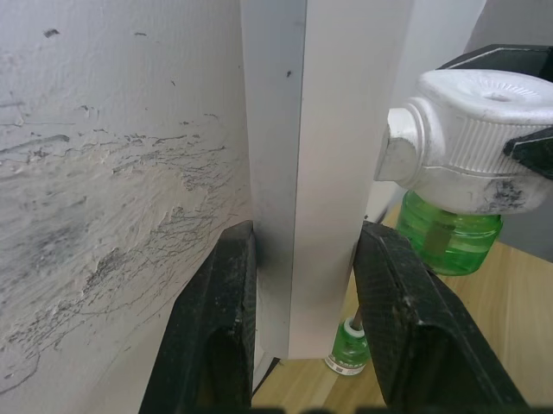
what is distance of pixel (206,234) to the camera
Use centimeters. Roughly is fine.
Its depth is about 17 centimeters.
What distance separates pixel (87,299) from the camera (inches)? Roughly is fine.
Estimated at 5 inches.
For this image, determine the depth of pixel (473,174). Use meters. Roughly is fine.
It's 0.11 meters away.
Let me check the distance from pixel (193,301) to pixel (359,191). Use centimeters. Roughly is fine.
It comes to 4 centimeters.
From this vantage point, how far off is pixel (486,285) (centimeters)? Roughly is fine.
It's about 44 centimeters away.
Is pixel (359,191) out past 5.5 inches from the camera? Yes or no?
No.
